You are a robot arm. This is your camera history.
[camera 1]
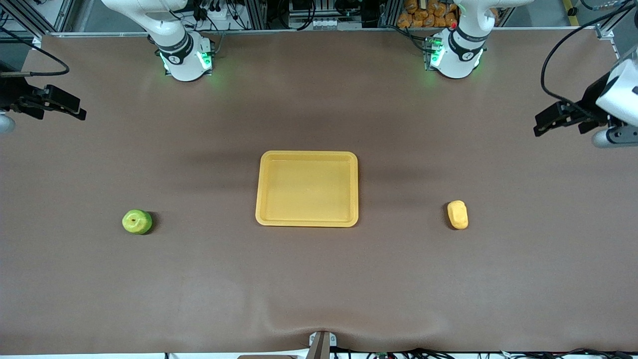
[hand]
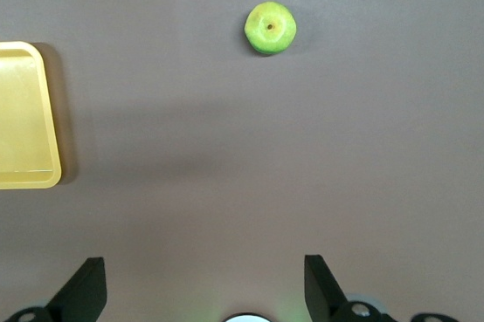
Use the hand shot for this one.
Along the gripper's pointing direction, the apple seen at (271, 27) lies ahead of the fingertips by 37.2 cm.
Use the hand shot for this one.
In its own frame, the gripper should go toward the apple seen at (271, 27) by 8.1 cm right and 18.8 cm up.
